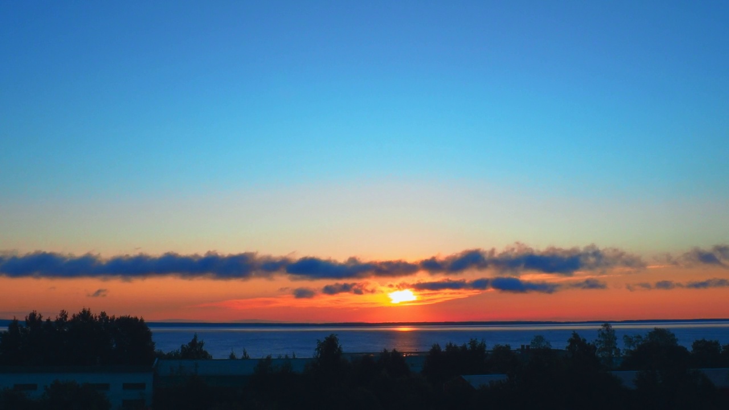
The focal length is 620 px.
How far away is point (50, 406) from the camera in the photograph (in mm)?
37906

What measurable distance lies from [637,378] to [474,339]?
2894 centimetres

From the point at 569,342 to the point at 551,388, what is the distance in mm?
37571

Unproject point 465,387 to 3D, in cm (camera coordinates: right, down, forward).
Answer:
(713, 1287, 4375)

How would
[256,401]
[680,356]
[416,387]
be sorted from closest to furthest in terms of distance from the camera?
1. [256,401]
2. [416,387]
3. [680,356]

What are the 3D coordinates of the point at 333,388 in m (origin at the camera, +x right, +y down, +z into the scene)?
(-2.20, 12.96, 43.91)

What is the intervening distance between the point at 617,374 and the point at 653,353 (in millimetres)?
17954

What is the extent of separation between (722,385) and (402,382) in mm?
24358

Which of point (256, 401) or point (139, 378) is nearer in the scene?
point (256, 401)

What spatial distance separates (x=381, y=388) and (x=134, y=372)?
2268cm

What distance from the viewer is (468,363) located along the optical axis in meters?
65.7

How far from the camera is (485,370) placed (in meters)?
65.8

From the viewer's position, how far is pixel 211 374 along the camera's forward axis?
60906 millimetres

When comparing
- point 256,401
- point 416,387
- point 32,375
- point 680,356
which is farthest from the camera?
point 680,356

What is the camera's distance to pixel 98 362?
242ft

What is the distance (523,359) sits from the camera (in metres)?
68.8

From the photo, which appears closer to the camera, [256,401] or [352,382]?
[256,401]

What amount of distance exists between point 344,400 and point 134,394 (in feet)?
77.7

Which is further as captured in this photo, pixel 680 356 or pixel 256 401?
pixel 680 356

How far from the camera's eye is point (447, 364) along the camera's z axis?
215ft

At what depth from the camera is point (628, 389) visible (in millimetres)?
40781

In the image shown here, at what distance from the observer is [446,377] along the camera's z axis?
63.6m

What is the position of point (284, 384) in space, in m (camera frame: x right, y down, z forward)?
(-6.01, 13.49, 46.56)
